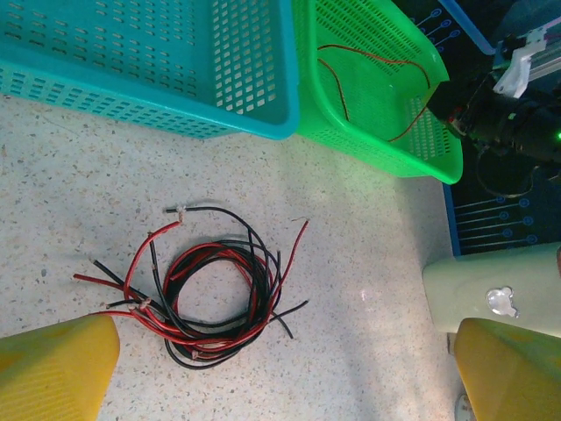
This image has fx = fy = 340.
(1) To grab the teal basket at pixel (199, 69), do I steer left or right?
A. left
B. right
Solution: A. left
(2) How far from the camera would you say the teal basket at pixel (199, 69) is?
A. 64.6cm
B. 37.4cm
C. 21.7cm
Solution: B. 37.4cm
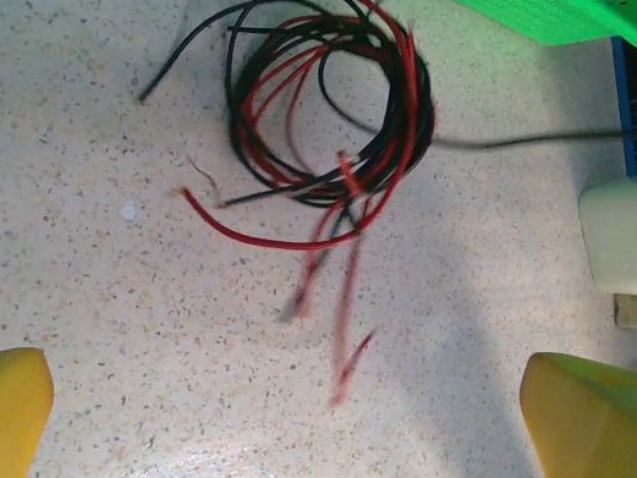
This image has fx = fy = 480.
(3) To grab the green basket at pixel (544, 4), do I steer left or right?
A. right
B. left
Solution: A. right
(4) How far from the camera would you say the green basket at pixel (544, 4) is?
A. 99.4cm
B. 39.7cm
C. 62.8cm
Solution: B. 39.7cm
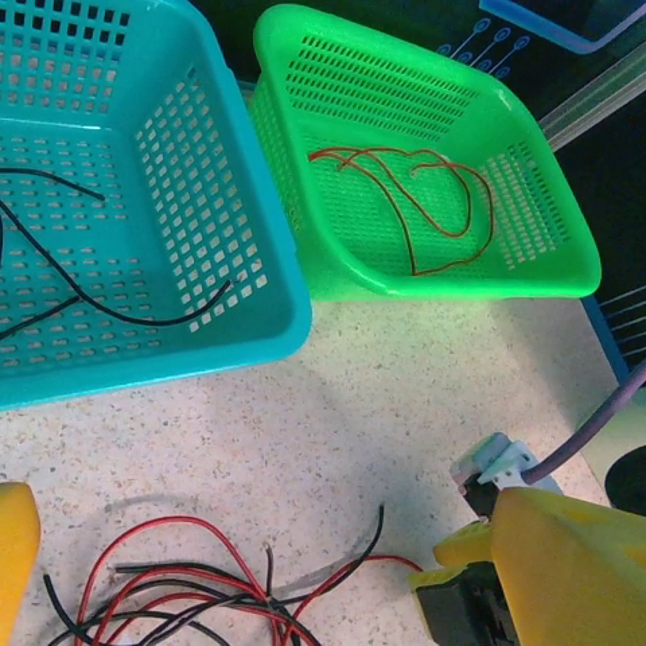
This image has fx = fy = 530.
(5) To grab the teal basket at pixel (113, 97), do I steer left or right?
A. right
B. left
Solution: B. left
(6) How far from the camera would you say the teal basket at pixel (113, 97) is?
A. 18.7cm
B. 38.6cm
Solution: B. 38.6cm
